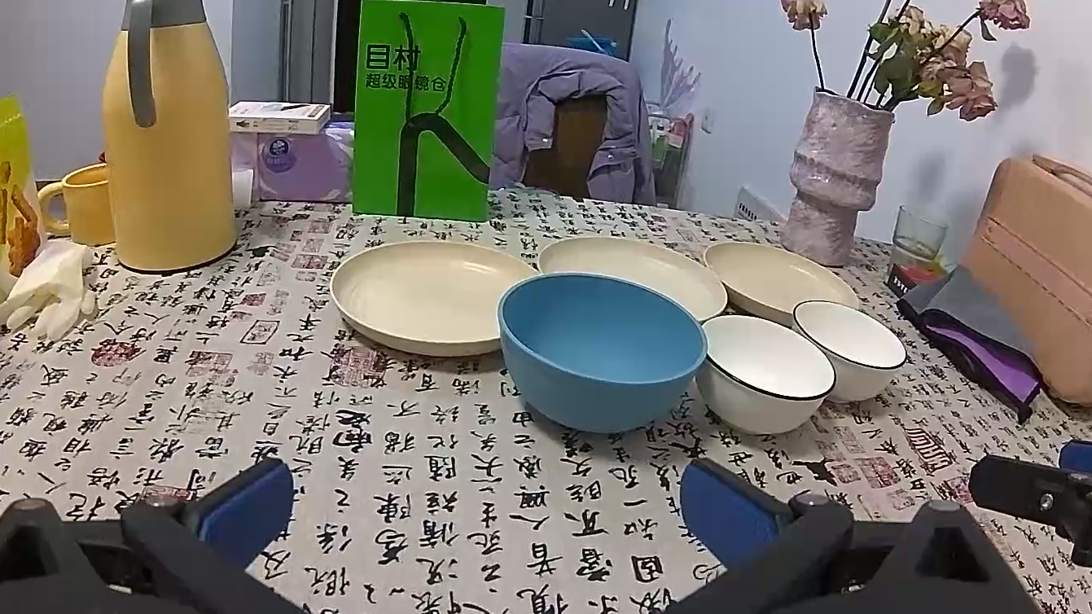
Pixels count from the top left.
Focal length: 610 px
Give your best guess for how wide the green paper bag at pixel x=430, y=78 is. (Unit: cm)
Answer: 17.1 cm
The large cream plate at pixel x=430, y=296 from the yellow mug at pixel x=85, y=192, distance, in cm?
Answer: Around 43.2 cm, point to point.
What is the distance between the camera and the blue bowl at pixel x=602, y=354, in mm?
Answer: Maybe 484 mm.
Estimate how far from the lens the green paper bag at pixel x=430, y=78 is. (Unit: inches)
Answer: Estimated at 27.2 in.
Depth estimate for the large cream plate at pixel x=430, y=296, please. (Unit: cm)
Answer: About 58.5 cm.
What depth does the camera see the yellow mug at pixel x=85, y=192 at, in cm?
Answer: That's 58.8 cm.
